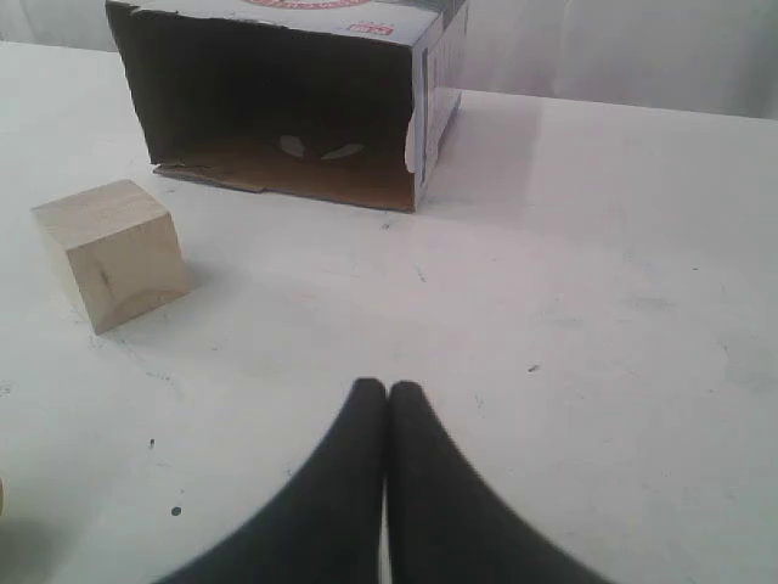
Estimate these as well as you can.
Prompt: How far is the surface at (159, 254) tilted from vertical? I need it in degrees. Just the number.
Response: 1

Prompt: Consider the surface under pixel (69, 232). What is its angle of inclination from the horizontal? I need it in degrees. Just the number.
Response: 1

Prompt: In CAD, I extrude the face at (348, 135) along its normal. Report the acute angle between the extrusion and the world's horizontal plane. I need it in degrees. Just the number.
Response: 88

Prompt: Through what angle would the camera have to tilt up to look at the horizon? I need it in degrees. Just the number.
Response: 39

